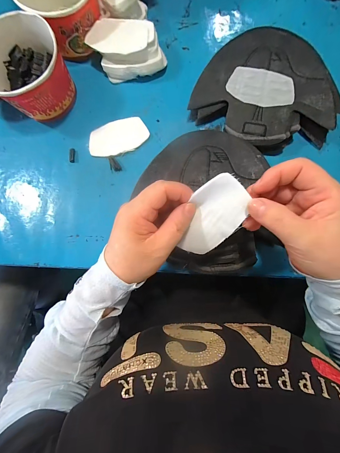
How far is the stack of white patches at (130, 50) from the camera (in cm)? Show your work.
Edge pixels: (85, 43), (158, 43)
Physical size ≈ 11.6 cm
Apparent size = 158 − 85 = 73 px
Focal length ≈ 220 px
Distance from the camera = focal length × physical size / apparent size = 220 × 11.6 / 73 = 35.0 cm
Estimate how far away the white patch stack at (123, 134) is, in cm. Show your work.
Edge pixels: (88, 147), (147, 128)
Physical size ≈ 10.0 cm
Apparent size = √((147 − 88)² + (147 − 128)²) = 62 px
Distance from the camera = focal length × physical size / apparent size = 220 × 10.0 / 62 = 35.5 cm
